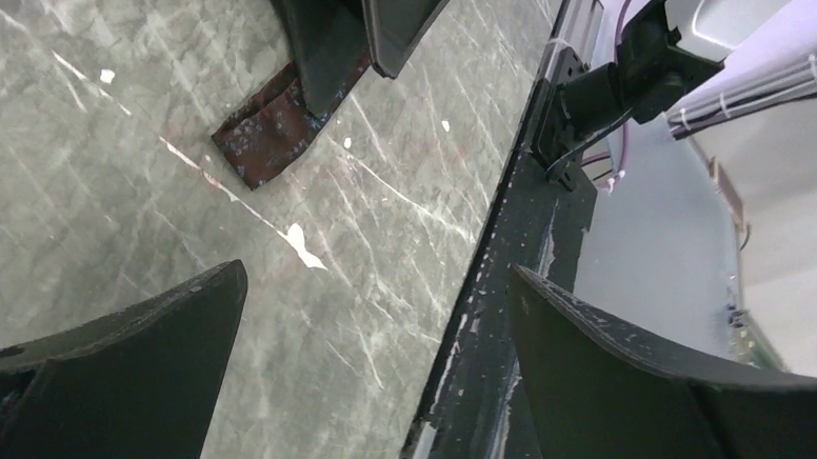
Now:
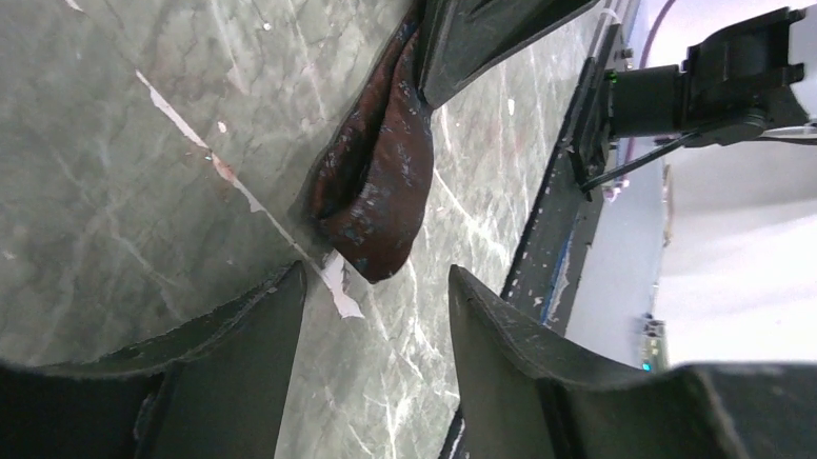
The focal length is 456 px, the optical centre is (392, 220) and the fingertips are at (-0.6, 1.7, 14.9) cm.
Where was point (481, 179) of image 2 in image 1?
[424, 178]
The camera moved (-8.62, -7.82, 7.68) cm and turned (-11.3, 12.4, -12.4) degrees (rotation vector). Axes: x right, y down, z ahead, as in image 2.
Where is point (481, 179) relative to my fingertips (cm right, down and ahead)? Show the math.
Same point in image 1: (424, 178)
Lens distortion: small
Corrected for the turn = (424, 178) rotated by (11.3, -12.4, 12.4) degrees = (343, 82)
Disparity in x = 343 − 481 = -138 px
Pixels from centre = 343 − 392 = -49 px
Depth = (focal length × move right − pixels from centre × move ahead) ÷ disparity = (456 × (-8.62) − (-49) × 7.68) ÷ (-138) = (-3930.72 − (-376.32)) ÷ (-138) = -3554.4 ÷ (-138) = 25.8 cm
Right of the camera = (x − centre x) × depth ÷ focal length = (481 − 392) × 25.8 ÷ 456 = 5.0 cm
Down from the camera = (y − centre y) × depth ÷ focal length = (179 − 220) × 25.8 ÷ 456 = -2.3 cm
From the fingertips = (right, down, depth) − fingertips = (5.0, -2.3, 25.8) − (-0.6, 1.7, 14.9) = (5.6, -4.0, 10.9) cm
Is that point where the fingertips would close? no
